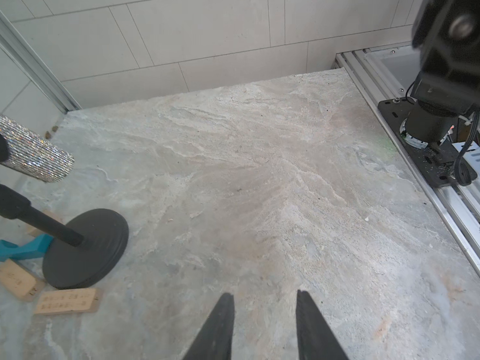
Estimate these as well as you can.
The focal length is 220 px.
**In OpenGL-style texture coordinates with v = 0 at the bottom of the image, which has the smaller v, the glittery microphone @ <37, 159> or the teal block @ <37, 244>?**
the teal block

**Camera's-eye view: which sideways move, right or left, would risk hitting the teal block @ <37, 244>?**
left

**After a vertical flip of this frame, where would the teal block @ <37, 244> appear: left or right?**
left

